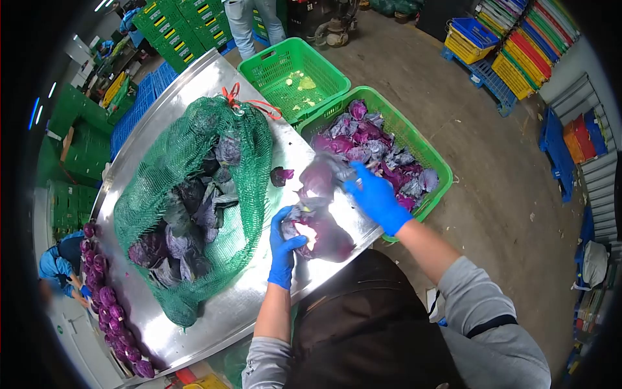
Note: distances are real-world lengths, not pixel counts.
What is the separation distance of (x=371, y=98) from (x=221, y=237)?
2.897 feet

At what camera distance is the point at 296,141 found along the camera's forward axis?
0.582 meters

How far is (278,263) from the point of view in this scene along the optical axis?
16.01 inches

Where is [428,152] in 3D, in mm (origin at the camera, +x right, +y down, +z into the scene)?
(455, -201, 808)

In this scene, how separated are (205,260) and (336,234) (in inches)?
14.91

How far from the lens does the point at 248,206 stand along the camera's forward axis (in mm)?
451

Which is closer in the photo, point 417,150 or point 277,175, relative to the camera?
point 277,175

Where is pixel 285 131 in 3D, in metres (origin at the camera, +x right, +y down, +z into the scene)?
(-0.133, -0.204, 0.592)

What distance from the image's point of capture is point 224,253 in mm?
500

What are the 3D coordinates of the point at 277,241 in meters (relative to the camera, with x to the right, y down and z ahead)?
(-0.110, 0.098, 0.418)

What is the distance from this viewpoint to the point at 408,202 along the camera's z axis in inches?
32.97

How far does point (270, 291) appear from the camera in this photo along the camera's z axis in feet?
1.243

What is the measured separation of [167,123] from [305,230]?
81.4 centimetres

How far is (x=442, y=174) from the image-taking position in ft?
2.727

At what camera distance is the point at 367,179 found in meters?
0.414

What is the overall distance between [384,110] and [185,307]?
112.7 cm

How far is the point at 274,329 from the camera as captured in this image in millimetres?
326

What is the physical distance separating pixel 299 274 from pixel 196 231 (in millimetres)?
335

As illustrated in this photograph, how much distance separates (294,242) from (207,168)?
38.2cm
